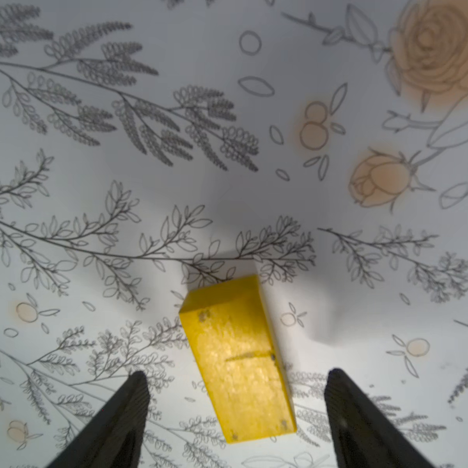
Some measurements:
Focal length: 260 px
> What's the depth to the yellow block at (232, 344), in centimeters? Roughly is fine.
9 cm from the camera.
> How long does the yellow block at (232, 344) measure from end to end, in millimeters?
Around 60 mm long.
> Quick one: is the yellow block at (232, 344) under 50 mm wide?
yes
